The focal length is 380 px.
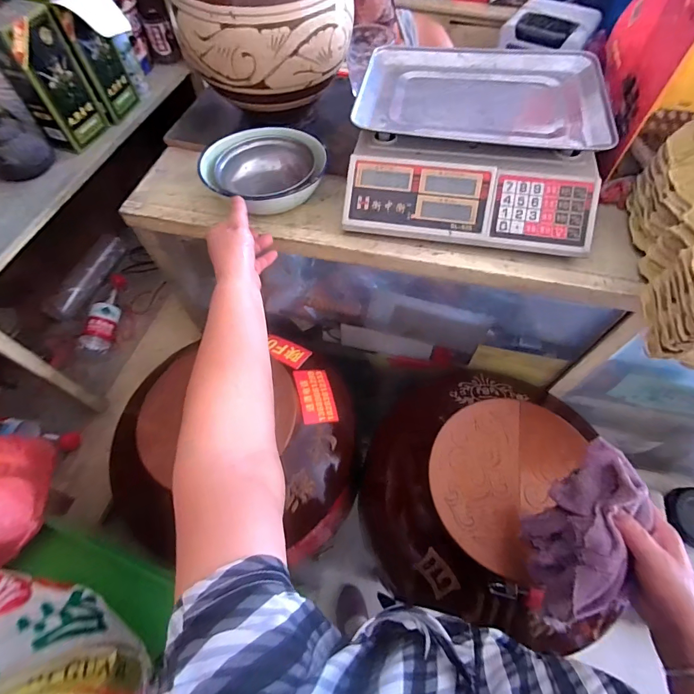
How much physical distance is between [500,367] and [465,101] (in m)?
0.420

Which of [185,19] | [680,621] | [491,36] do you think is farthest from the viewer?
[491,36]

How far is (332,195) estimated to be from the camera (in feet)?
1.885

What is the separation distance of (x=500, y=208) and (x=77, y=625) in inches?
24.47

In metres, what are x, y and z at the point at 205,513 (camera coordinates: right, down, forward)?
(-0.099, 0.117, 0.266)

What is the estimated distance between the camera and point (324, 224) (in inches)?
21.32

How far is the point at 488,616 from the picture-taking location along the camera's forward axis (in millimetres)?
471

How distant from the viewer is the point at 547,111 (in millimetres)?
510

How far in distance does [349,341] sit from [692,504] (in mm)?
741

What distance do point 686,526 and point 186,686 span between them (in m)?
0.940

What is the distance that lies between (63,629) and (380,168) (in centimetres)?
58.0

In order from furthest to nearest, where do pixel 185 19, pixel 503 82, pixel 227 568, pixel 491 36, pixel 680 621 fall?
pixel 491 36 → pixel 503 82 → pixel 185 19 → pixel 680 621 → pixel 227 568

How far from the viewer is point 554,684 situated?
0.876 ft

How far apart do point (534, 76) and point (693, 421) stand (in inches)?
25.89

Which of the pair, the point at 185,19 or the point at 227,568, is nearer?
the point at 227,568

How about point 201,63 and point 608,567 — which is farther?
point 201,63

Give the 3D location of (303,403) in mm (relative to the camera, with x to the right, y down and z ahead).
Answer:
(-72, 94, 623)

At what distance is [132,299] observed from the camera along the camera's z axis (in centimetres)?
96.4

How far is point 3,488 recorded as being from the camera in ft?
1.464

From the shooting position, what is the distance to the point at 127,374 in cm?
87.7

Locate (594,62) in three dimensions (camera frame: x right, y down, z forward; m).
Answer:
(0.358, -0.411, 0.548)

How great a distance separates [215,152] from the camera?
54.1 cm

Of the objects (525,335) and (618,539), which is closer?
(618,539)
